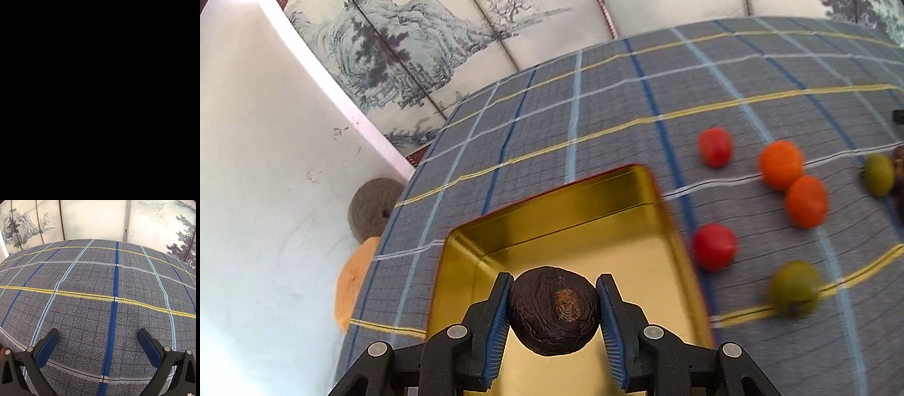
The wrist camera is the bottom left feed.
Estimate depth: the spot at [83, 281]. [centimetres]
approximately 17.1 centimetres

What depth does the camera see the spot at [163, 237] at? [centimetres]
approximately 41.2 centimetres

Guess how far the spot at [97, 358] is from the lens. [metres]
approximately 0.090 metres

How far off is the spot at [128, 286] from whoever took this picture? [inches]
approximately 6.4 inches

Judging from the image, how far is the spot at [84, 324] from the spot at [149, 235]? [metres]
approximately 0.695 metres

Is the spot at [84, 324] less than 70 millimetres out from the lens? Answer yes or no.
no

